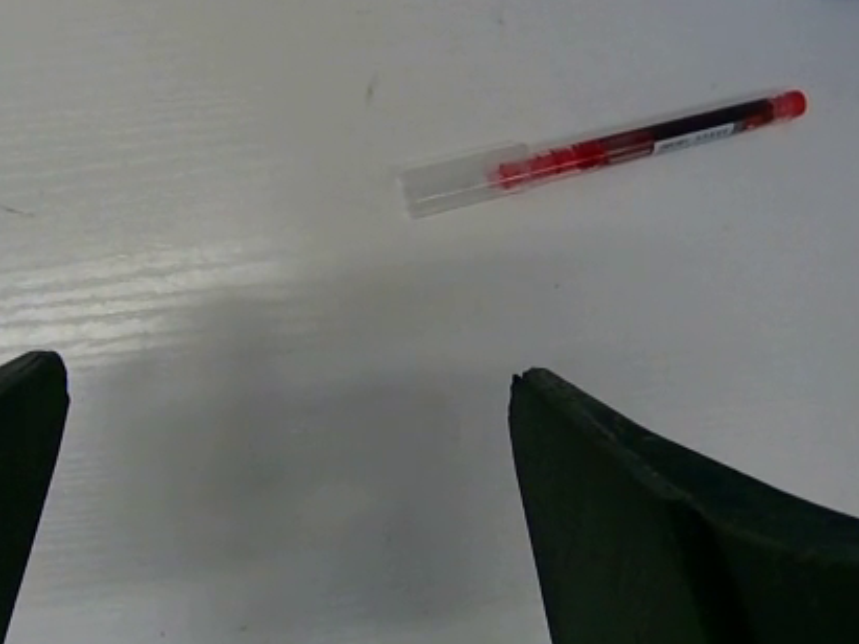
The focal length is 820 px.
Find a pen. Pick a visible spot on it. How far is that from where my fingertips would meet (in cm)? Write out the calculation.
Where the fingertips would meet: at (282, 382), depth: about 14.9 cm
Pen: at (600, 153), depth: about 26.7 cm
Ahead = object depth - fingertip depth = 26.7 - 14.9 = 11.8 cm
Right of the fingertips: about 9.9 cm
Down from the fingertips: about -6.1 cm
Straight-line distance = sqrt(ahead^2 + right^2 + down^2) = sqrt(11.8^2 + 9.9^2 + (-6.1)^2) = 16.6 cm
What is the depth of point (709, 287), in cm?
27.2
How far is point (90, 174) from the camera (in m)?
0.250
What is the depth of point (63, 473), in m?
0.244
